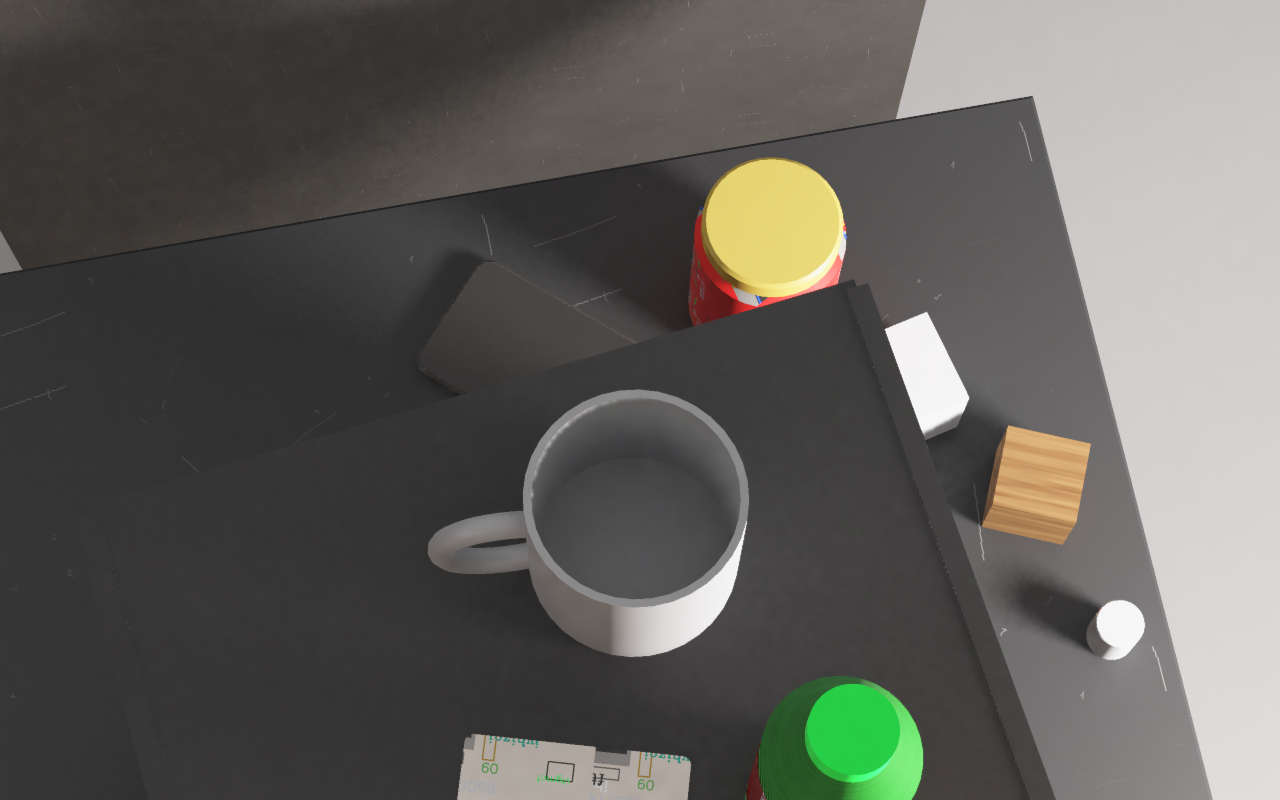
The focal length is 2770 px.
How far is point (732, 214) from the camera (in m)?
1.340
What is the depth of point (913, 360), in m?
1.392
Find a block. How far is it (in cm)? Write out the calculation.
Location: (1036, 485)
Opposite edges: (1025, 536), (1047, 434)
Apparent size = √((1047 − 1025)² + (536 − 434)²) = 104 px
Actual size ≈ 5.4 cm
Distance from the camera = focal length × actual size / apparent size = 2770 × 5.4 / 104 = 143.8 cm
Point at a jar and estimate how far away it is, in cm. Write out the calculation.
Location: (764, 238)
Opposite edges: (693, 251), (840, 208)
Apparent size = √((840 − 693)² + (251 − 208)²) = 153 px
Actual size ≈ 7.5 cm
Distance from the camera = focal length × actual size / apparent size = 2770 × 7.5 / 153 = 135.8 cm
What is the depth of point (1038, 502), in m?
1.378
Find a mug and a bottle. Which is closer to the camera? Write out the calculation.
Mug: at (620, 523), depth ≈ 107.2 cm
Bottle: at (838, 745), depth ≈ 89.6 cm
Comparison: 89.6 < 107.2
Closer: bottle
